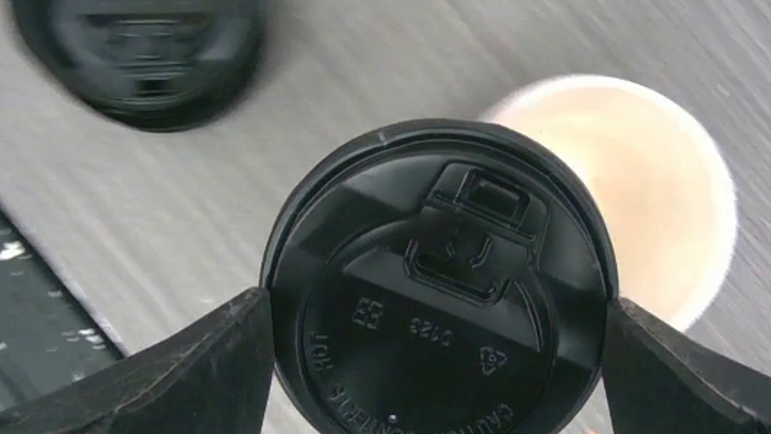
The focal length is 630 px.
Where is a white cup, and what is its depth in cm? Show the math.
Location: (636, 147)
Opposite edges: (556, 77), (721, 284)
Apparent span = √((721 − 556)² + (284 − 77)²) = 265 px
Real span ≈ 8.1 cm
Depth = focal length × real span ÷ apparent span = 630 × 8.1 ÷ 265 = 19.3 cm
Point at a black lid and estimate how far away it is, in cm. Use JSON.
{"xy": [439, 273], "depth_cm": 14.4}
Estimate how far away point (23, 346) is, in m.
0.299
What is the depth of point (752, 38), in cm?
30.0
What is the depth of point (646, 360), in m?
0.112
